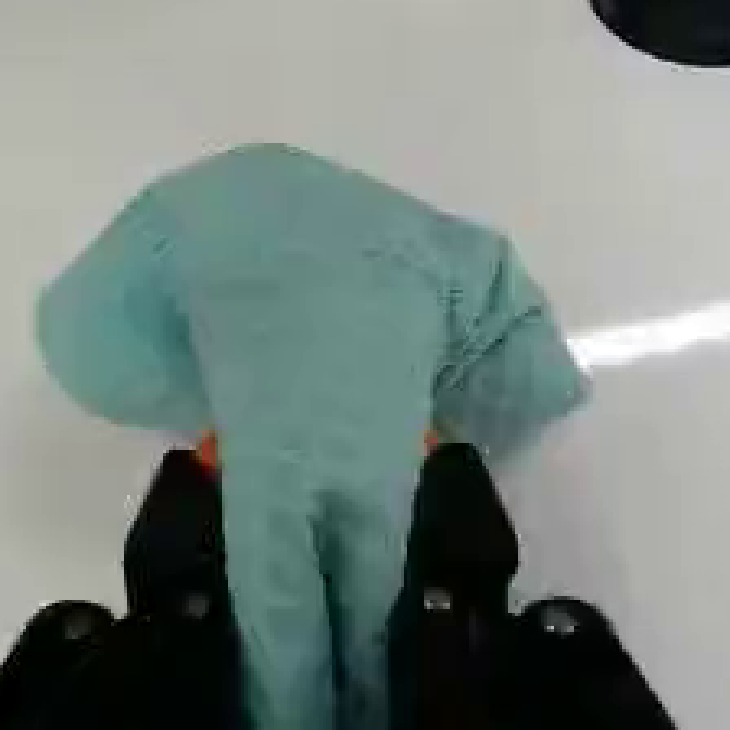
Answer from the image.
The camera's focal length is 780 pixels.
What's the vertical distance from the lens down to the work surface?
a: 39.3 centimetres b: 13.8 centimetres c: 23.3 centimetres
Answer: c: 23.3 centimetres
